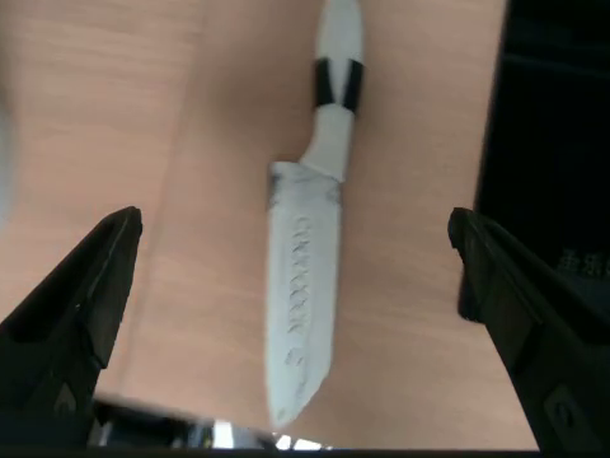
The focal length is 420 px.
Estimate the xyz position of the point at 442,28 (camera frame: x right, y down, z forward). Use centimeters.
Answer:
(9.8, -14.4, 30.5)

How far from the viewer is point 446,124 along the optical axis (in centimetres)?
29.7

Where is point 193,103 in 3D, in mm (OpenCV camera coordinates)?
(-80, -90, 291)

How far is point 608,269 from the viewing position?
0.290m

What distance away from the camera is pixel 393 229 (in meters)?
0.286

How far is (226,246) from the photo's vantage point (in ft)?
0.919

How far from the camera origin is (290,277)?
26.8cm

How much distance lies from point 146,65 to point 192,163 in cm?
8.3

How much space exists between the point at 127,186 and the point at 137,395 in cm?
14.2

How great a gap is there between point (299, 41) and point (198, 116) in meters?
0.091

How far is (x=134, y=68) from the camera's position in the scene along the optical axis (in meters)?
0.293

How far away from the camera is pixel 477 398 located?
0.908ft

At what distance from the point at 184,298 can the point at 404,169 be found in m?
0.174

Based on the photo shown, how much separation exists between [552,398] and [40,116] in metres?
0.334

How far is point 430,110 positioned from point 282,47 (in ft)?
0.374

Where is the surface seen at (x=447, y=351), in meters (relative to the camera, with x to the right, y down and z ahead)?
(0.092, 0.080, 0.279)

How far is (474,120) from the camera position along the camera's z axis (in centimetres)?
29.8

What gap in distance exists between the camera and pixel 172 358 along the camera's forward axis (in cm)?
27.0
